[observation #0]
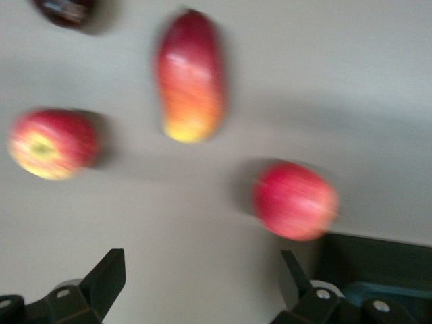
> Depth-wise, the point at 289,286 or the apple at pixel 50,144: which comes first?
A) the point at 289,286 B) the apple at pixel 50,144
A
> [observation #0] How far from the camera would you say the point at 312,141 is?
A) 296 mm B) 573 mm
A
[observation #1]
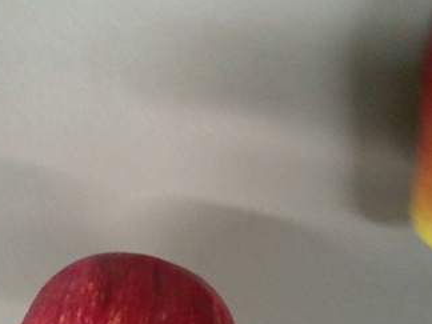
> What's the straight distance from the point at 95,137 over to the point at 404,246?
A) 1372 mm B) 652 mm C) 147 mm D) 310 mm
C
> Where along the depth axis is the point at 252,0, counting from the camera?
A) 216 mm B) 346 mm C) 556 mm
A
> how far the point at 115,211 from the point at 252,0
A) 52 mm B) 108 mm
B
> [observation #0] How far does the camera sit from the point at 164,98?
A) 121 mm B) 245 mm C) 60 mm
B
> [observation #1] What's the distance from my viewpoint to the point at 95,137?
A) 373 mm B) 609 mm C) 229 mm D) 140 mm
C
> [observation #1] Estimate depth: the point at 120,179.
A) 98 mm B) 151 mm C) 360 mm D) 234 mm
D
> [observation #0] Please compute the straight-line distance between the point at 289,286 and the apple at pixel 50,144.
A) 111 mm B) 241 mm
B
